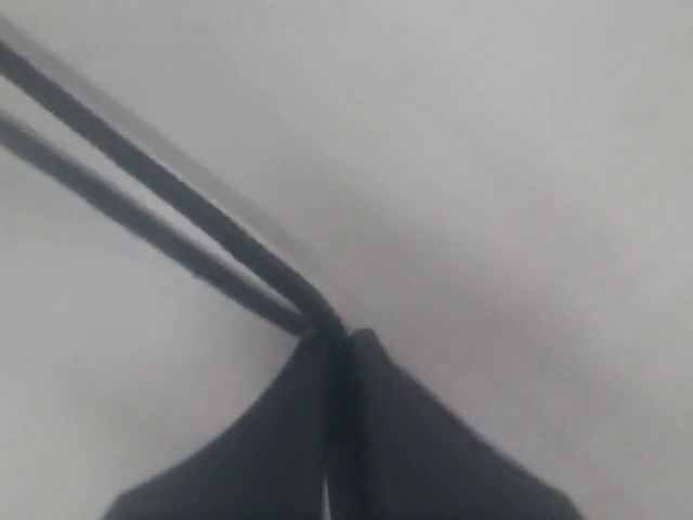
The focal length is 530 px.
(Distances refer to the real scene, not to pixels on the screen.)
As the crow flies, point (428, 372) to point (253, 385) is 5.3cm.
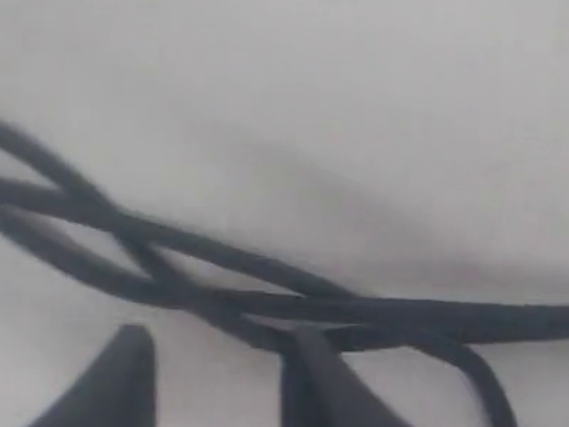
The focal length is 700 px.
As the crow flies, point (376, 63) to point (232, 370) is 10.5cm.
